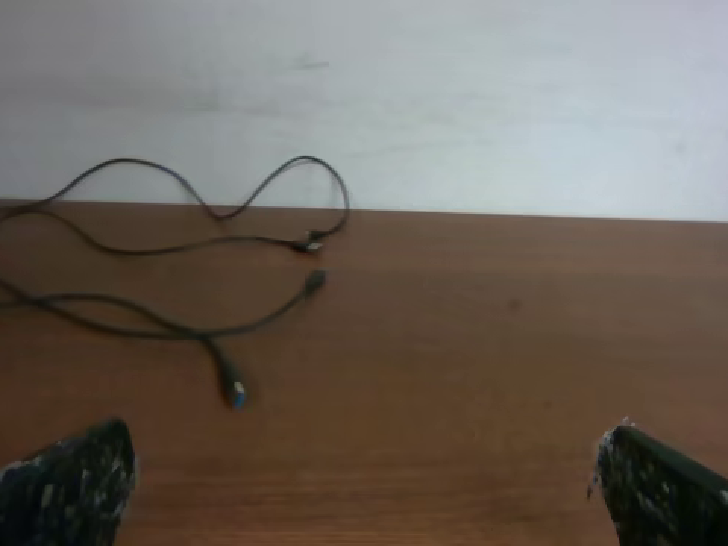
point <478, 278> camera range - 49.1 cm
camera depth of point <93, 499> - 8.2 cm
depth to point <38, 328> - 39.5 cm
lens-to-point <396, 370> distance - 36.9 cm
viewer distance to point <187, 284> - 46.2 cm
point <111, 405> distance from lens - 32.8 cm
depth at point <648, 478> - 8.1 cm
